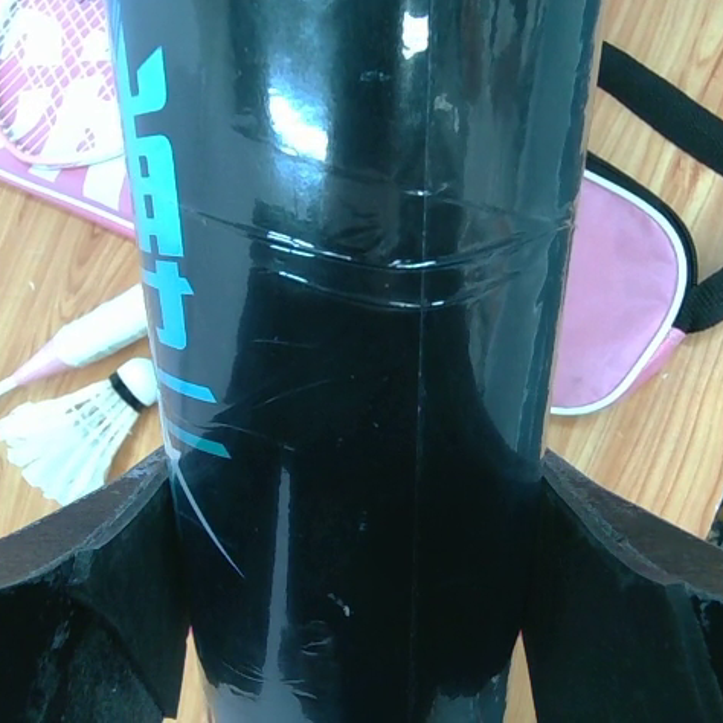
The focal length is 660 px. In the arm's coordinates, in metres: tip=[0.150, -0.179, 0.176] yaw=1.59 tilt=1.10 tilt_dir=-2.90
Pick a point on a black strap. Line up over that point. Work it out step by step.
Black strap: at (713, 142)
Going straight down, the gripper lands at: (361, 440)
Gap right in the picture ≈ 0.094 m
Gap up in the picture ≈ 0.134 m
Picture right, in the arm's axes = (cos(yaw), sin(yaw)) = (cos(1.59), sin(1.59)) = (-0.019, 1.000)
Picture up, in the arm's axes = (-sin(yaw), cos(yaw)) = (-1.000, -0.019)
Move = gap right · picture right + gap up · picture up = 0.094 · (-0.019, 1.000) + 0.134 · (-1.000, -0.019) = (-0.136, 0.091) m
Target = tip + move = (0.150, -0.179) + (-0.136, 0.091) = (0.014, -0.088) m
Length of the move = √((-0.136)² + 0.091²) = 0.164 m
Already lined up (within 0.02 m)? 0.164 ≥ 0.02, so no
